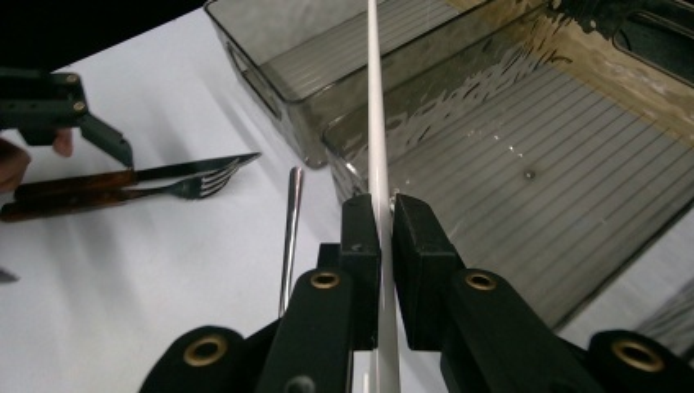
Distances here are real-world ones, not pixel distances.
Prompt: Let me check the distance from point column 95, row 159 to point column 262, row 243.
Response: 19.1 cm

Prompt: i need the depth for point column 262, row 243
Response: 26.2 cm

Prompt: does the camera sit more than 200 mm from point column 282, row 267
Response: yes

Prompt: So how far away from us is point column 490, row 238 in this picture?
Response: 24.6 cm

